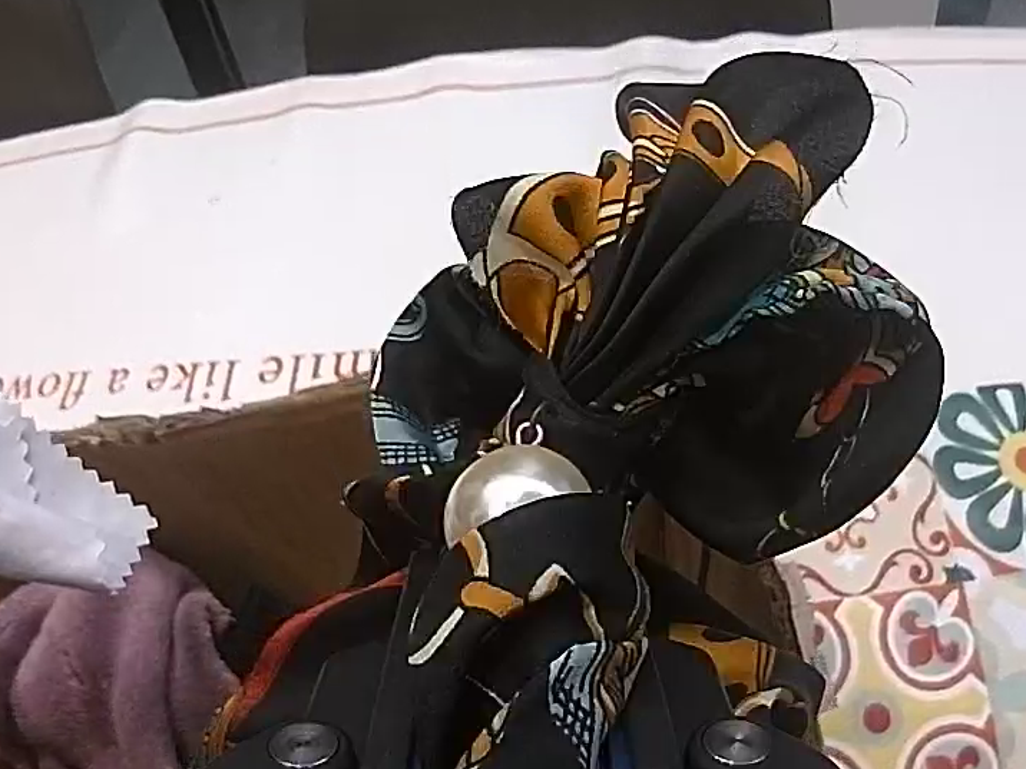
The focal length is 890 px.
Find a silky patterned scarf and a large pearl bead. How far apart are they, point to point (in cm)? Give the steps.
Silky patterned scarf: at (655, 322), depth ≈ 10.4 cm
Large pearl bead: at (503, 479), depth ≈ 9.6 cm
Gap in the image plane ≈ 2.5 cm
Depth gap = 10.4 - 9.6 = 0.8 cm
Straight-line distance = √(gap in the image plane² + depth gap²) = √(2.5² + 0.8²) = 2.6 cm
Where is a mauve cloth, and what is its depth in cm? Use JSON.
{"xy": [98, 692], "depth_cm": 22.1}
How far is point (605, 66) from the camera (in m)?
0.552
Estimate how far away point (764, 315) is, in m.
0.103
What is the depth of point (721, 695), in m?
0.088
